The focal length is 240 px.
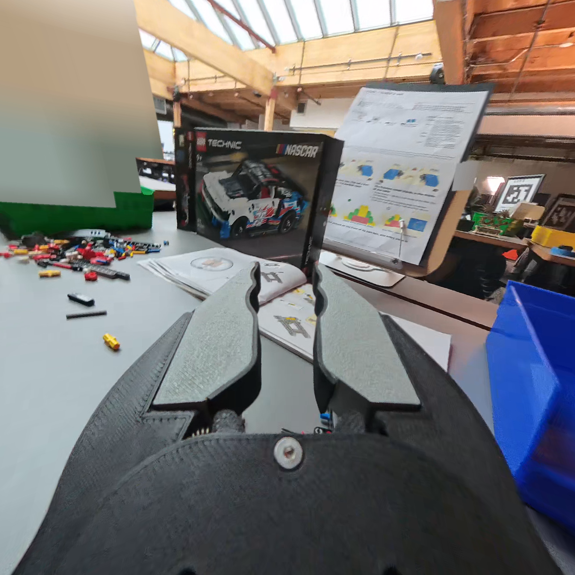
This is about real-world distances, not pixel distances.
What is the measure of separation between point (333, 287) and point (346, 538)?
0.270 feet

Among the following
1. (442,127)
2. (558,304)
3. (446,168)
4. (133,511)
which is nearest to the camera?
(133,511)

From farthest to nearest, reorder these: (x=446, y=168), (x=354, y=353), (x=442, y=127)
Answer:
(x=442, y=127)
(x=446, y=168)
(x=354, y=353)

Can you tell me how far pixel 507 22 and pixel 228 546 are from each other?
244.25 inches

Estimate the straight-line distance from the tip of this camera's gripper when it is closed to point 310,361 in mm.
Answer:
169

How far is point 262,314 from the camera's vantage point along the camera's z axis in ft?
1.168

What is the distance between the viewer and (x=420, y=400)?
0.064m

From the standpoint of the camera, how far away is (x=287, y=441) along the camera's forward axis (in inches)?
2.05

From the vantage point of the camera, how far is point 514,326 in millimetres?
267

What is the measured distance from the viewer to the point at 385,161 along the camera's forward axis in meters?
0.530

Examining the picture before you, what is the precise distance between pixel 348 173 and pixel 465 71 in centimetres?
590.6

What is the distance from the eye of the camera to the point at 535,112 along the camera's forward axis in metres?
4.402

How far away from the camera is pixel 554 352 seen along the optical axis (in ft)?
1.146

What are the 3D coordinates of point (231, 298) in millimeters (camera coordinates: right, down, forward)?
(-24, 5, 102)

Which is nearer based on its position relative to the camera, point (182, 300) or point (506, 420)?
point (506, 420)

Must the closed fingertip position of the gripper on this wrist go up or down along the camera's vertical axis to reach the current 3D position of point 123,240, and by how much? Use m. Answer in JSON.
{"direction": "up", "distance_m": 0.090}

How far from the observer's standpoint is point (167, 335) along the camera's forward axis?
0.275ft

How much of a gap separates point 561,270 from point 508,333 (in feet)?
5.761

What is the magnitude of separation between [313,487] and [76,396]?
9.83 inches

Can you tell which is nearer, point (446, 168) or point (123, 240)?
point (446, 168)

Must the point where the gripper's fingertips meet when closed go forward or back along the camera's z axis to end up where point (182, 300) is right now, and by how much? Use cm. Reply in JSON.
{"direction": "forward", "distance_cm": 21.4}

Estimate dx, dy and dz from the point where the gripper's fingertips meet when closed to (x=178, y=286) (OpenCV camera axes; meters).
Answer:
(-0.182, 0.012, 0.250)

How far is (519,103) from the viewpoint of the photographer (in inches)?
187.96

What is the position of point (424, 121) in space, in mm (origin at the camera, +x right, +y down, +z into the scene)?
(305, -369, 537)

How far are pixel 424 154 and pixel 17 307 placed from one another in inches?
28.36

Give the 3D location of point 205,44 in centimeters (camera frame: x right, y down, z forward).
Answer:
(-166.6, -494.3, 490.6)

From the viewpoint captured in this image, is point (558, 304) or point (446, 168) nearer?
point (558, 304)
